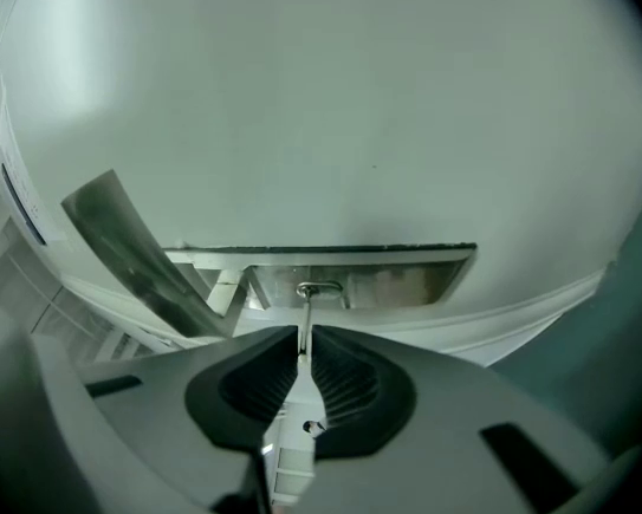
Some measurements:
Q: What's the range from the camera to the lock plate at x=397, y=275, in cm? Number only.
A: 13.6
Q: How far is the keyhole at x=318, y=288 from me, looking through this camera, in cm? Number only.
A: 14.6
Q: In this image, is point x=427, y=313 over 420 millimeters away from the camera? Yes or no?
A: No.
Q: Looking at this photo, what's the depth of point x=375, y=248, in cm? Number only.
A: 12.8
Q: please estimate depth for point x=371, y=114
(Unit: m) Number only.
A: 0.069
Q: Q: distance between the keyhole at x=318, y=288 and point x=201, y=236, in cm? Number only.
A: 10.6
